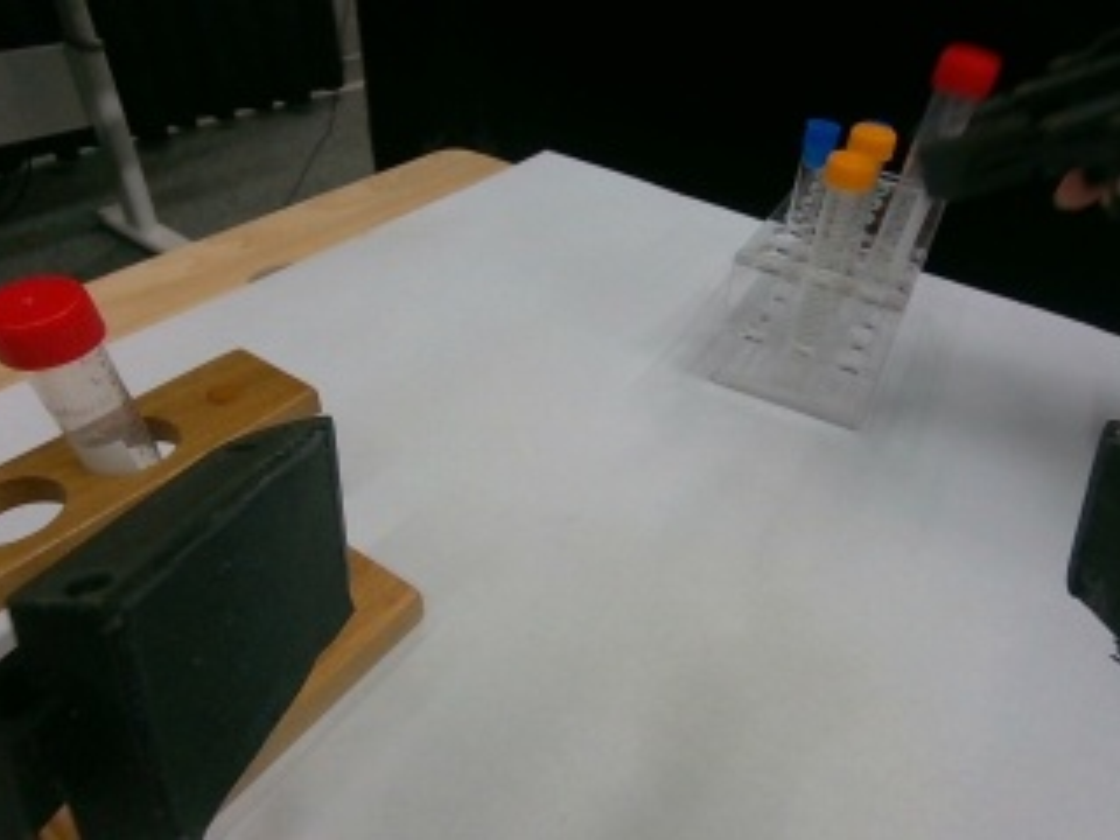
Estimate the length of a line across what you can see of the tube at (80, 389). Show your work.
Real size: about 5.0 cm
Endpoints: (15, 281), (129, 470)
Size in the image = sqrt((129 - 15)^2 + (470 - 281)^2) = 221 px
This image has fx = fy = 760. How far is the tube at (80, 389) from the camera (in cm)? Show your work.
Depth = focal length * real size / size in the image = 760 * 5.0 / 221 = 17.2 cm
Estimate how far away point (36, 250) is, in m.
1.552
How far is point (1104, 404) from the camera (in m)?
0.415
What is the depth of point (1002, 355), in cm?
44.3
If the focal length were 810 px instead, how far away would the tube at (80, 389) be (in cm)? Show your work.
Depth = focal length * real size / size in the image = 810 * 5.0 / 221 = 18.3 cm
